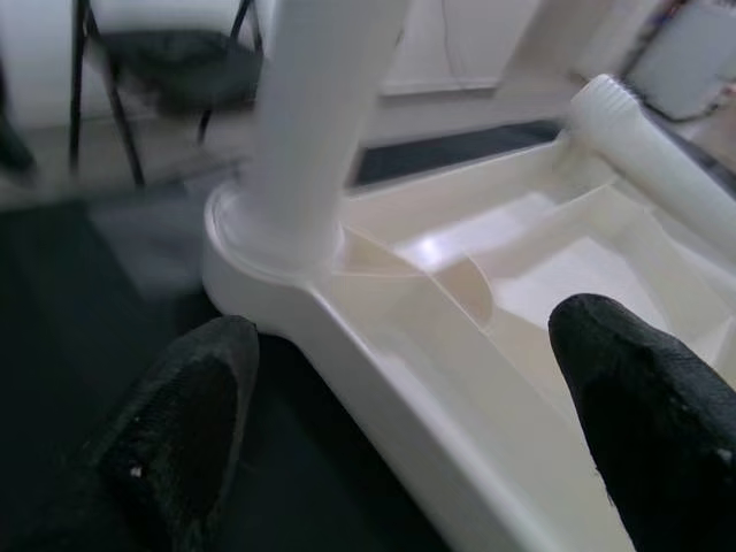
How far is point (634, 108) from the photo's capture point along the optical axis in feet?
1.183

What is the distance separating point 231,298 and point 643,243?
1.022 ft

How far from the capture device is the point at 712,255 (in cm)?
33.2

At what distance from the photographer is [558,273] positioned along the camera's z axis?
33.0cm

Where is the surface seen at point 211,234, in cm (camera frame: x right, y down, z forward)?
(-6.6, -1.5, 19.3)

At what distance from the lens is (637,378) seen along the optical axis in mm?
69

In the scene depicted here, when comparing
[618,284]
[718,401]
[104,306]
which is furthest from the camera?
[618,284]

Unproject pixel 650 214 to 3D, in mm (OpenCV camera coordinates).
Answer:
(214, -43, 354)

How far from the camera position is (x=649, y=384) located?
67mm

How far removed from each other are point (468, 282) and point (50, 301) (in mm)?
190

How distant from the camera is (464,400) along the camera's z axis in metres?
0.218

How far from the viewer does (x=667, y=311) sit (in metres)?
0.336

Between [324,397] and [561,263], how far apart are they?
8.61 inches

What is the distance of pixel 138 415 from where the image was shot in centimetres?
6.4

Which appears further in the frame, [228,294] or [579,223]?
[579,223]

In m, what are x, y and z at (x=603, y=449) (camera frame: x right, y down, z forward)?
(0.041, 0.032, 0.082)

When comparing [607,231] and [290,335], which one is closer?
[290,335]

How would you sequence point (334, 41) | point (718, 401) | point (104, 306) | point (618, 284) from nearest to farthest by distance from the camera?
1. point (718, 401)
2. point (334, 41)
3. point (104, 306)
4. point (618, 284)

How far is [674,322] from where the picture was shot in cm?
33.0

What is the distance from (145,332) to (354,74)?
140mm

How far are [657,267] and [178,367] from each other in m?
0.366

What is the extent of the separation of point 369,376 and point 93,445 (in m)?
0.123
